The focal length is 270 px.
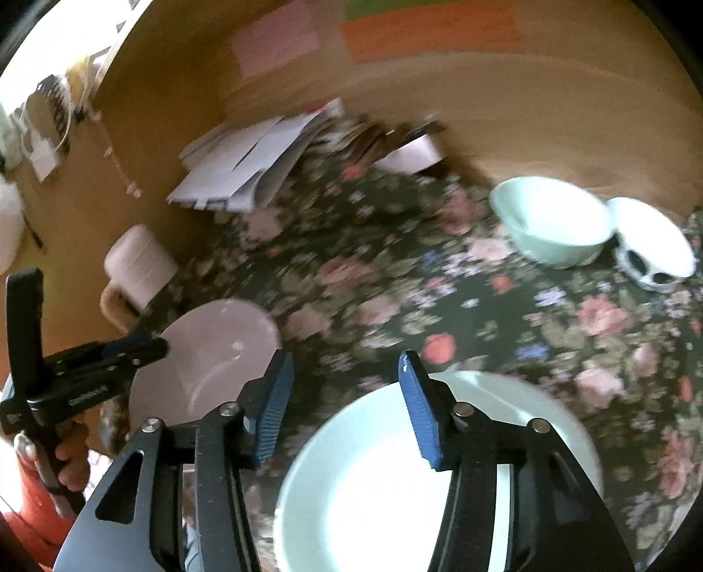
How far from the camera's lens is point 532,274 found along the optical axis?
0.218 meters

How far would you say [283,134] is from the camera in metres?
0.251

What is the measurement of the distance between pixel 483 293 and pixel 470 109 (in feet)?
0.715

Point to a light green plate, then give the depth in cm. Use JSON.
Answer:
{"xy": [387, 474], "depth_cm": 14.6}

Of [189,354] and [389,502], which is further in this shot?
[189,354]

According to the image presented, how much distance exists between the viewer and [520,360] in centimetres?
17.3

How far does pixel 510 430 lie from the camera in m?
0.065

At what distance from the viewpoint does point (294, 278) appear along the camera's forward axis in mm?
308

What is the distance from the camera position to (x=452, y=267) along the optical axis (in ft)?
0.828

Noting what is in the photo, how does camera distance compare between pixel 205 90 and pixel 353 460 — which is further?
pixel 205 90

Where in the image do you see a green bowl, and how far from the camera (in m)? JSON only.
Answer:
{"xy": [553, 219], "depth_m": 0.248}

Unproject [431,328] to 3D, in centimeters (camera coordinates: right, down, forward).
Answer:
(7.3, 3.0, 21.9)

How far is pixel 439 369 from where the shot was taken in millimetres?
192

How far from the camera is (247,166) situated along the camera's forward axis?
243 millimetres

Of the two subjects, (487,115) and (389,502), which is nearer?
(389,502)

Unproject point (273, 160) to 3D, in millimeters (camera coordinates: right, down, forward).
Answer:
(-65, -121, 224)

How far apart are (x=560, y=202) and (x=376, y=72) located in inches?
10.87

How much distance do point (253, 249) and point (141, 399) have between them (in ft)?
0.795

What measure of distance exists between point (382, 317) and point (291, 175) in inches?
6.87

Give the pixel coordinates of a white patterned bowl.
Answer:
(654, 240)
